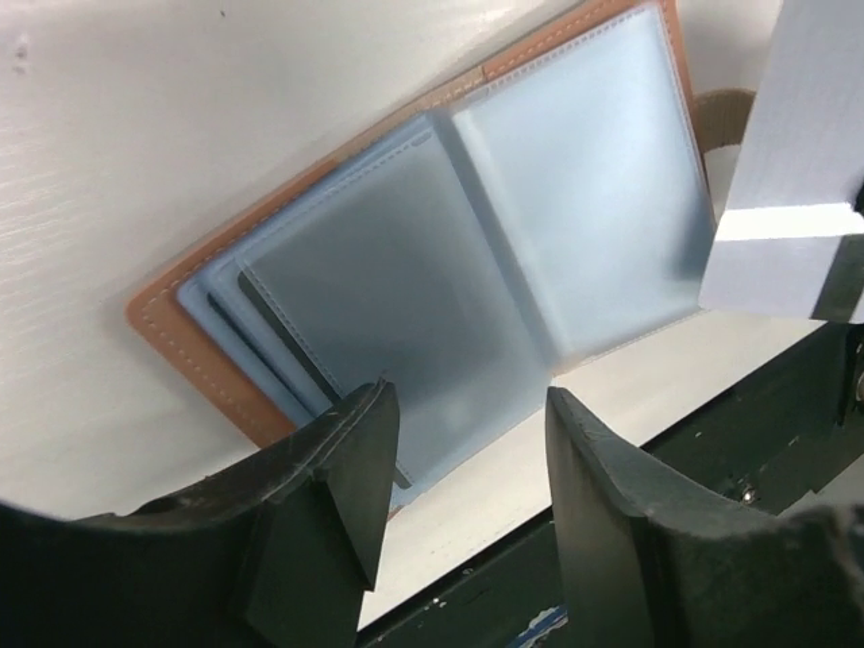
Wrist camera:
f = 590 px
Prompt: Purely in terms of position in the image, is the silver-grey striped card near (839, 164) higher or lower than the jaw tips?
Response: higher

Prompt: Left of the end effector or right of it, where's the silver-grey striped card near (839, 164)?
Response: right

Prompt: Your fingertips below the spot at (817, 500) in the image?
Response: no

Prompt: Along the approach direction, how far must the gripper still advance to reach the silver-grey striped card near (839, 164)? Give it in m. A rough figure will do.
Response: 0.05 meters

